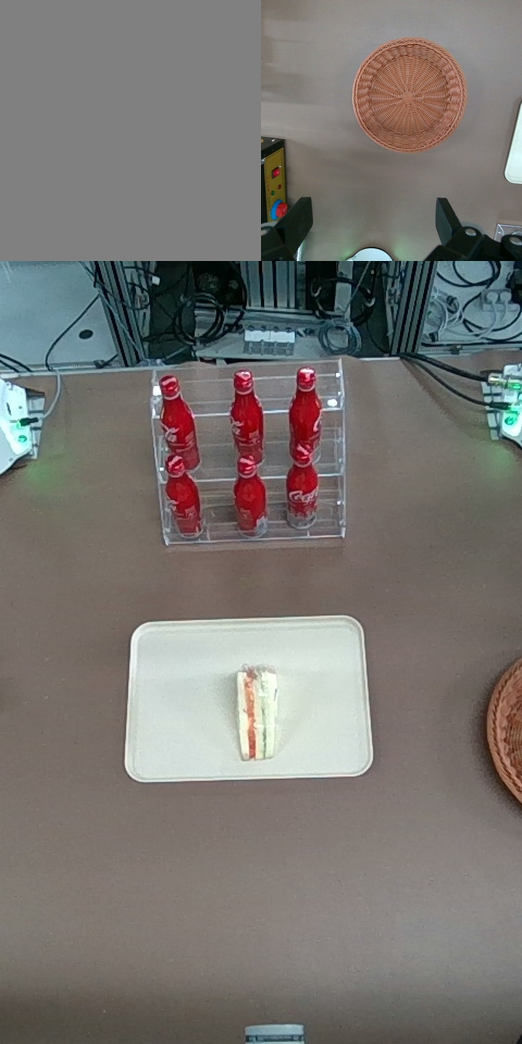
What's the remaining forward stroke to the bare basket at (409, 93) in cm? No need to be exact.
44
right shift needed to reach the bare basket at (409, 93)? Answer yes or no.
yes
